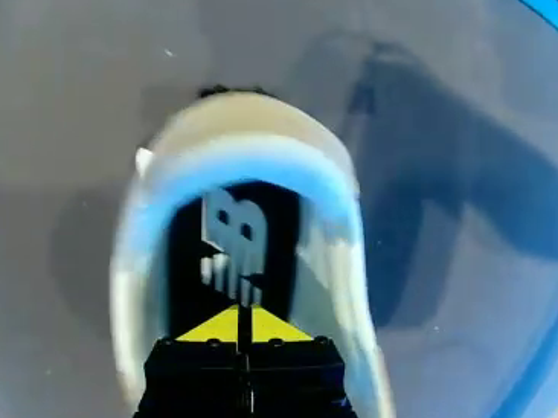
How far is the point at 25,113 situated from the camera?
142 millimetres

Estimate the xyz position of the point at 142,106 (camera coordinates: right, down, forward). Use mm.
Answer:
(-76, -57, 161)

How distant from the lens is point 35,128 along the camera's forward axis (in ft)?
0.477

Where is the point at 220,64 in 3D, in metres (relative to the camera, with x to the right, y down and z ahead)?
(-0.033, -0.083, 0.169)

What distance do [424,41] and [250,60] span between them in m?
0.137

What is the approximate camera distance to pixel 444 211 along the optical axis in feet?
0.704

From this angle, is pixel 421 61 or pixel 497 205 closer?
pixel 421 61

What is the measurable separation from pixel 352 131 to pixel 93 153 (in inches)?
6.09

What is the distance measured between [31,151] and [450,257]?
0.296 m

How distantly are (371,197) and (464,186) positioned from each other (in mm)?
87

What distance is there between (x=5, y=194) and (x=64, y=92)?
0.244 feet

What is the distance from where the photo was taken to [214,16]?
0.543ft

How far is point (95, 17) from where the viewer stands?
0.147m

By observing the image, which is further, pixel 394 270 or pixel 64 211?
pixel 394 270

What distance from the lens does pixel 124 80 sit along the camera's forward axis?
157 mm

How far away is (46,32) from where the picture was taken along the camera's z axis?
140mm

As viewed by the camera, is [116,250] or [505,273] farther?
[505,273]

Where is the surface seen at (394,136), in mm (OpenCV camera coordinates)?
(77, -47, 199)

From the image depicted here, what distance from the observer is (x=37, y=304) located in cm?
15.4

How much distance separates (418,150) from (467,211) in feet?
0.224

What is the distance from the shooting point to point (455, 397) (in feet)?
0.803

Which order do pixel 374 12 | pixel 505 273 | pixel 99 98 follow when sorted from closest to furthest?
pixel 99 98 → pixel 374 12 → pixel 505 273

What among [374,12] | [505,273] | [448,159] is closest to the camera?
[374,12]
